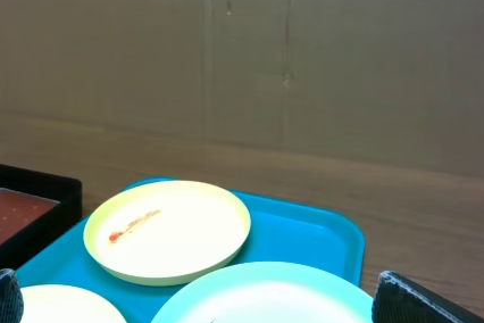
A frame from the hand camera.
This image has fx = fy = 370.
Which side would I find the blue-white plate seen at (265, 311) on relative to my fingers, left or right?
Right.

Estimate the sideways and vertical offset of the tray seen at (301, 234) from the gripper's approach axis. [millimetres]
116 millimetres to the right / 179 millimetres down.

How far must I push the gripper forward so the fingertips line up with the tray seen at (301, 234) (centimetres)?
26.5 centimetres.

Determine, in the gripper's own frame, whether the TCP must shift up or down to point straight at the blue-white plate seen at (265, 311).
Down.

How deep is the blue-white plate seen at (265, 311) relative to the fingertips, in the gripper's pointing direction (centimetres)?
15.4 centimetres.

